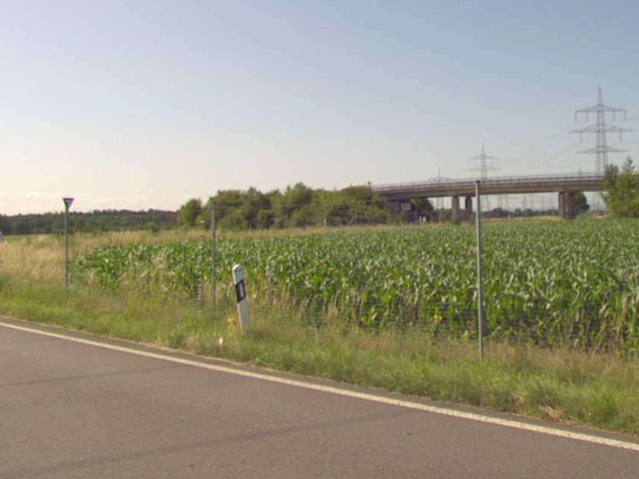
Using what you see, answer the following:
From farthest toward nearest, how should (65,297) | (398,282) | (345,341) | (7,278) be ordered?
(7,278) → (65,297) → (398,282) → (345,341)

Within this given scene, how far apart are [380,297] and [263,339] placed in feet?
12.9

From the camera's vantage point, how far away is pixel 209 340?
32.5ft

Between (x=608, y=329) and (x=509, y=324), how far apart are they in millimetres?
1453

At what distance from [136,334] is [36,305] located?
5.47 metres

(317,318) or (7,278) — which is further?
(7,278)

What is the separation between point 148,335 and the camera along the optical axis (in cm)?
1075

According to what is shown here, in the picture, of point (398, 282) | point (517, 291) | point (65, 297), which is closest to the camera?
point (517, 291)

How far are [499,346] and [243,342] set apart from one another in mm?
3681

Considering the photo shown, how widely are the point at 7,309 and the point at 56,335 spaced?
10.2 ft

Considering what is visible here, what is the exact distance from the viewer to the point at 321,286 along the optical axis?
1521 centimetres

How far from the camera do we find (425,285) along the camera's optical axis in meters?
13.9

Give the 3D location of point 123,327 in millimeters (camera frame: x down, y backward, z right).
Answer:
(1290, -11561, -2914)

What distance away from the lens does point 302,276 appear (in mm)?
17043

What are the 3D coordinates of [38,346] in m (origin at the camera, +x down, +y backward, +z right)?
(1.42, -10.61, -3.81)

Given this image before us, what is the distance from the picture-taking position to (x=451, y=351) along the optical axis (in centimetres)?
1058

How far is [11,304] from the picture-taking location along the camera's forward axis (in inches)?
612

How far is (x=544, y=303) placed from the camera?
10.8 metres

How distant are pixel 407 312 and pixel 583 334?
114 inches

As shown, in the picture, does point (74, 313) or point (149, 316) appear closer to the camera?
point (149, 316)

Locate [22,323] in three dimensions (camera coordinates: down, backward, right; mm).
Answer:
(1396, -13327, -5055)

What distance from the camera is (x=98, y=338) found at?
11132 mm

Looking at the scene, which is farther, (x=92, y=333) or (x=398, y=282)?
(x=398, y=282)
